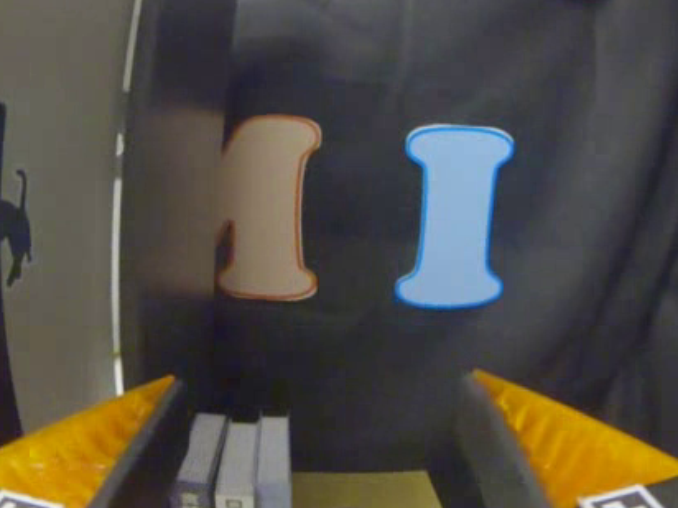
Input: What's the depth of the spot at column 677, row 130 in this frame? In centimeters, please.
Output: 74.8cm
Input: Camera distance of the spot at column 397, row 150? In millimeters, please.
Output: 772mm
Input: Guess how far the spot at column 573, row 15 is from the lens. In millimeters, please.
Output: 713mm
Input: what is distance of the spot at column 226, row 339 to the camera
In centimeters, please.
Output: 83.6cm
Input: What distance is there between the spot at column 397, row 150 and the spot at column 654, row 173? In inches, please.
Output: 17.3in
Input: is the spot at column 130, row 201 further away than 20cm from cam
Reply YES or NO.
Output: YES
